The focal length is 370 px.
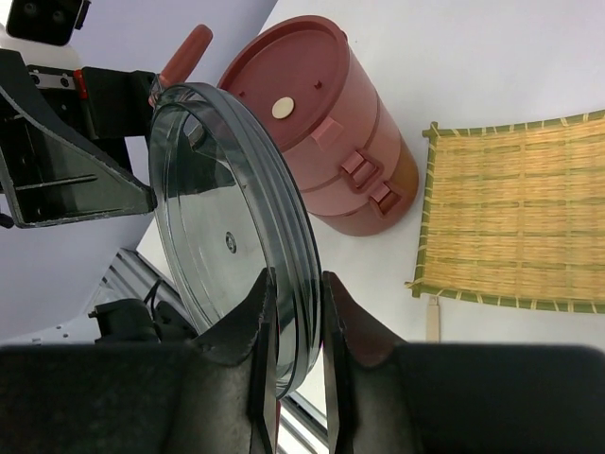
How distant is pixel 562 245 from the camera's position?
14.42 inches

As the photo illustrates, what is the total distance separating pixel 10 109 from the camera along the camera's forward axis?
20.8cm

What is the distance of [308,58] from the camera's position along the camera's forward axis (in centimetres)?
32.3

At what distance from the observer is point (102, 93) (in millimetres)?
253

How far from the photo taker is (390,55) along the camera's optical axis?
57.4cm

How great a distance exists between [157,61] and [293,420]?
26.03 inches

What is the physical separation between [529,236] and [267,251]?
1.194ft

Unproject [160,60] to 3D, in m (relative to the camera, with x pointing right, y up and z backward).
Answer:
(-0.277, 0.324, -0.697)

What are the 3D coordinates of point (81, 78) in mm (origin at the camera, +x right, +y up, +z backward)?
(-150, 101, -244)

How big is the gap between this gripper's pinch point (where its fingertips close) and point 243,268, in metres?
0.044

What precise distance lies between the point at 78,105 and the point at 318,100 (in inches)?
6.83

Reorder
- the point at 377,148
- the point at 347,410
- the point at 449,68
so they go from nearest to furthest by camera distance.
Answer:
the point at 347,410, the point at 377,148, the point at 449,68

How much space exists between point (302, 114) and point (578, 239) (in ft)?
0.971

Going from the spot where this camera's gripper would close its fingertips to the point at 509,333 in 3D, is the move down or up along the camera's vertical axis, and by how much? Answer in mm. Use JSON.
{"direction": "down", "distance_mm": 83}

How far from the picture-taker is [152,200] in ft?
0.679

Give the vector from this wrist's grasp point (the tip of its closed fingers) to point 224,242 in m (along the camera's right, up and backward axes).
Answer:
(-0.041, 0.013, -0.043)

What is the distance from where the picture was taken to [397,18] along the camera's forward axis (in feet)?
1.939

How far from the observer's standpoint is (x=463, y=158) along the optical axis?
44.8cm

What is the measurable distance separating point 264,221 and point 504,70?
1.587 feet

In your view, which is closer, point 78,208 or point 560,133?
point 78,208

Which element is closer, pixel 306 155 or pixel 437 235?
pixel 306 155

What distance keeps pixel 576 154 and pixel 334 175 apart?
26.6cm

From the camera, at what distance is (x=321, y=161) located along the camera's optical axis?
0.316 m

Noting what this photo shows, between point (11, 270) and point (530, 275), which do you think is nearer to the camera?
point (530, 275)

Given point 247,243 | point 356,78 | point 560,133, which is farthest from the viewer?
point 560,133

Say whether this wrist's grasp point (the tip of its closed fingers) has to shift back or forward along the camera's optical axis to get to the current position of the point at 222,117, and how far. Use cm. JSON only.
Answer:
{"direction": "back", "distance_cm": 2.6}

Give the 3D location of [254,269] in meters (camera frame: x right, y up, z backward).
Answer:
(-0.024, -0.018, -0.173)
